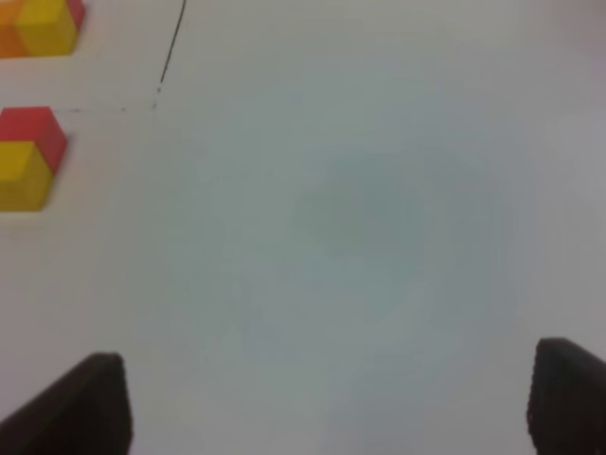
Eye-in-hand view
Compute the distance along the gripper's forward axis from the finger tips to the yellow block at (26, 175). (in inches) Digits only. 13.1
The red block at (22, 123) - right of the hand or not? no
How far does the yellow block at (26, 175) sit to either side of the jaws, in inches? left by 8.6
After going 7 inches forward, am I still short of the red block at (22, 123)? yes
